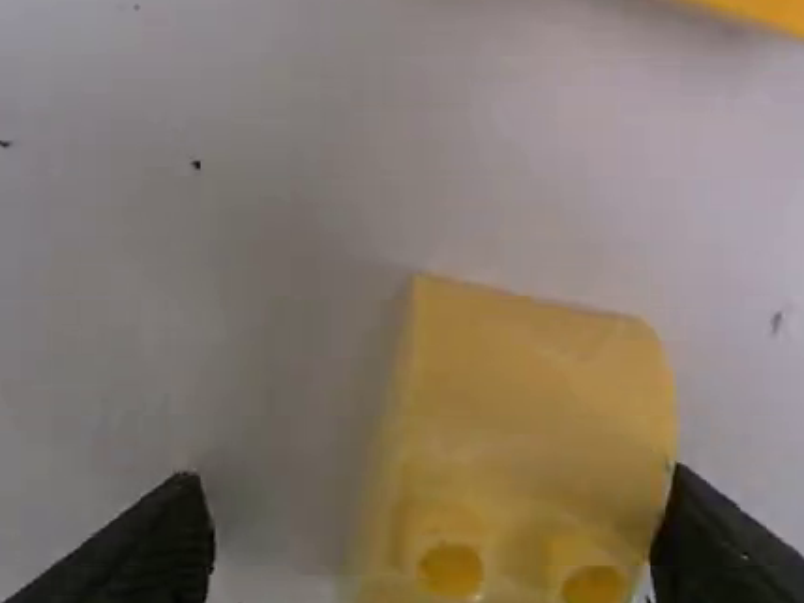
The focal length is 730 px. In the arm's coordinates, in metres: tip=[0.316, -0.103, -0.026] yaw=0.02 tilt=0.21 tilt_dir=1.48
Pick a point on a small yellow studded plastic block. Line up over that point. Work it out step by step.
Small yellow studded plastic block: pixel (521, 422)
Going straight down, the gripper lands at: (430, 508)
Gap right in the picture: about 0.009 m
Gap up in the picture: about 0.021 m
Picture right, in the arm's axes = (cos(yaw), sin(yaw)) = (cos(0.02), sin(0.02)) = (1.000, 0.020)
Picture up, in the arm's axes = (-sin(yaw), cos(yaw)) = (-0.020, 1.000)
Move = gap right * picture right + gap up * picture up = 0.009 * (1.000, 0.020) + 0.021 * (-0.020, 1.000) = (0.009, 0.021) m
Goal = tip + move = (0.316, -0.103) + (0.009, 0.021) = (0.325, -0.082) m
Length of the move = sqrt(0.009^2 + 0.021^2) = 0.023 m
Already lined up (within 0.02 m)? 0.023 >= 0.02, so no
